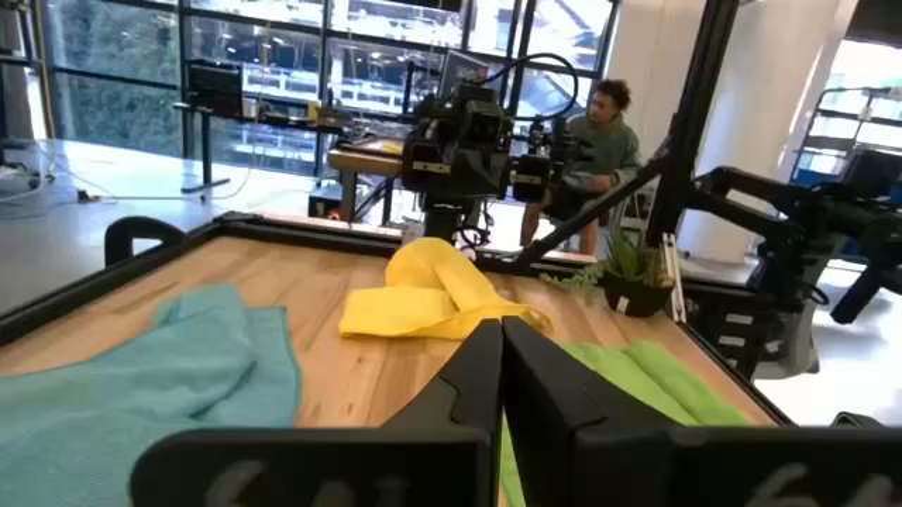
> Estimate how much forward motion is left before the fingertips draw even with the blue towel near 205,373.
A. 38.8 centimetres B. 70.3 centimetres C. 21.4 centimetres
C
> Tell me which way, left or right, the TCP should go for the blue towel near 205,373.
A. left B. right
A
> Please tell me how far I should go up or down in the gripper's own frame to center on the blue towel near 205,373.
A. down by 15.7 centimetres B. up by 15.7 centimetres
A
